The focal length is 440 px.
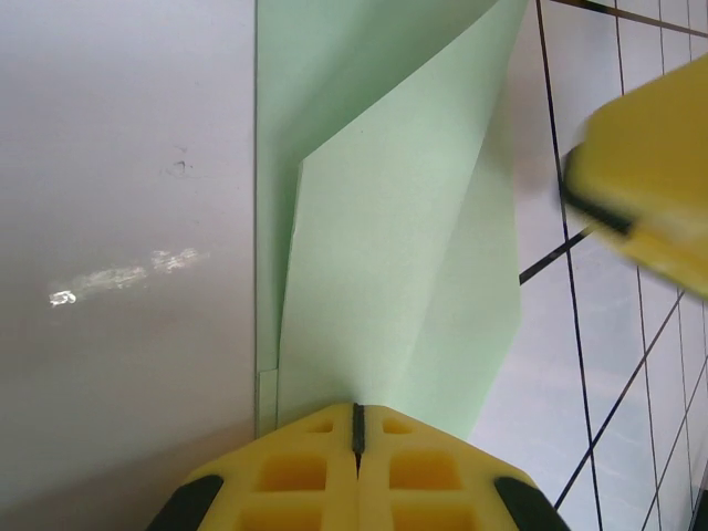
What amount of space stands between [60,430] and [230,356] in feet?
0.090

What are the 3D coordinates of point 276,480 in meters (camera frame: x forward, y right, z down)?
(0.072, -0.013, 0.035)

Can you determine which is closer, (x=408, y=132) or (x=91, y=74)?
(x=91, y=74)

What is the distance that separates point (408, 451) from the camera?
0.234 ft

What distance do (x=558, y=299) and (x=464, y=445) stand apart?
126 mm

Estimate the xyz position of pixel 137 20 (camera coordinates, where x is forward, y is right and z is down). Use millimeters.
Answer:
(68, -34, -39)

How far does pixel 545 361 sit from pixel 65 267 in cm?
16.4

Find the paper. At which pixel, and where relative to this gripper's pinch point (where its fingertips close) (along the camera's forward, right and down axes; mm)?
(387, 266), offset (6, 7, -35)

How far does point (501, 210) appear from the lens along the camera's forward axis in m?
0.147

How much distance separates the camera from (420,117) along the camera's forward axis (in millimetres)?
107

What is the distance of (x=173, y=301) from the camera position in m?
0.073

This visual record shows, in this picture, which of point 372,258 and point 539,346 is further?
point 539,346

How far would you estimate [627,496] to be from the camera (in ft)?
0.812

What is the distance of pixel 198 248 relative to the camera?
7.6cm

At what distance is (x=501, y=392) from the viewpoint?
148 millimetres

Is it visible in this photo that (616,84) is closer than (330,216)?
No

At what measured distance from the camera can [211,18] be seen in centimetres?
7.7

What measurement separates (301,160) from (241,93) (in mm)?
17
